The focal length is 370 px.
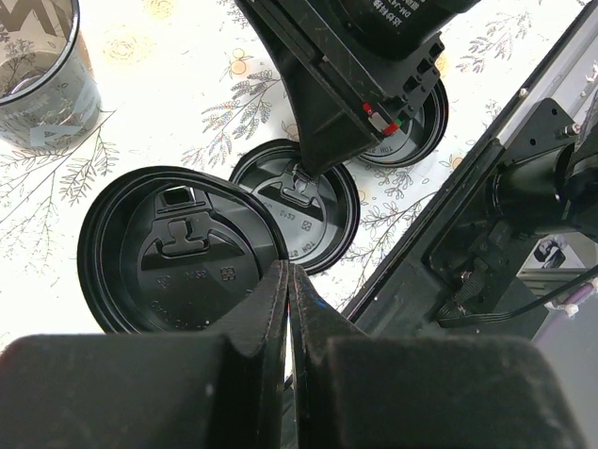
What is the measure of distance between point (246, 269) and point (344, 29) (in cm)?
11.0

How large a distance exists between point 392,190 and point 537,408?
26.5cm

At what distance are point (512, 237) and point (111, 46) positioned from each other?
0.332 meters

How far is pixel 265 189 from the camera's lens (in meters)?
0.256

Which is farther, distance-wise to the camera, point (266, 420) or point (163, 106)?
point (163, 106)

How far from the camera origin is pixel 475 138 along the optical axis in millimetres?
314

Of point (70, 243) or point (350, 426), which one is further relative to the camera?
point (70, 243)

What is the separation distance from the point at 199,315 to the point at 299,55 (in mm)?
128

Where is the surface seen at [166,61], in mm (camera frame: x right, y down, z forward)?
(-93, -113, 255)

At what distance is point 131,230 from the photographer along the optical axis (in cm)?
15.7

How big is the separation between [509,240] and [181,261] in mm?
263

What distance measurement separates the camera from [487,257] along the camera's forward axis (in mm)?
294

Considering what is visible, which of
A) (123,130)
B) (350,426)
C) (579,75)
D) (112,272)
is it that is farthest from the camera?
(579,75)

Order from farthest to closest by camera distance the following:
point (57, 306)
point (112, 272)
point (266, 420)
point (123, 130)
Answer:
point (123, 130) → point (57, 306) → point (112, 272) → point (266, 420)

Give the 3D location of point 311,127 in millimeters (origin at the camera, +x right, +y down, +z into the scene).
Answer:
(7, -58, 222)

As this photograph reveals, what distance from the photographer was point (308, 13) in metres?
0.152

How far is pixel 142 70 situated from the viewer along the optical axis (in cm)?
25.0

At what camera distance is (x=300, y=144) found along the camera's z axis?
24.0 cm

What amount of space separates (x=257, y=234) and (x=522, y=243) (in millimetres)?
250

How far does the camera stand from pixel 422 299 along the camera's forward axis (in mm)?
283

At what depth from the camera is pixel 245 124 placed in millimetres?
264

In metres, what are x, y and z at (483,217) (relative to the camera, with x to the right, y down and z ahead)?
(0.149, -0.006, 0.299)

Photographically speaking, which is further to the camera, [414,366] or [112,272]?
[112,272]
